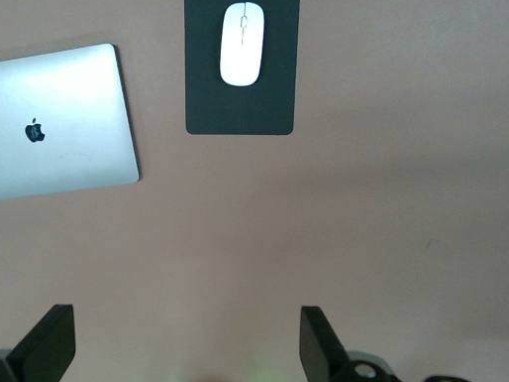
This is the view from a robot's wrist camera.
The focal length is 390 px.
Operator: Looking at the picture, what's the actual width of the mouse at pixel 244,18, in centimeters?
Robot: The breadth of the mouse at pixel 244,18 is about 5.7 centimeters.
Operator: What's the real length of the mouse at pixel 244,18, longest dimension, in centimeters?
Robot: In the real world, the longest dimension of the mouse at pixel 244,18 is about 11.4 centimeters.
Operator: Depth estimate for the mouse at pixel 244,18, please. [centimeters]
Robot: Measured from the camera, the mouse at pixel 244,18 is 53.2 centimeters away.
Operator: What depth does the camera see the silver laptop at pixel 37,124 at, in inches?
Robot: The silver laptop at pixel 37,124 appears at a camera distance of 23.4 inches.
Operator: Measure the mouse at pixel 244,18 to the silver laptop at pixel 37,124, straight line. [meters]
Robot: The Euclidean distance from the mouse at pixel 244,18 to the silver laptop at pixel 37,124 measures 0.351 meters.
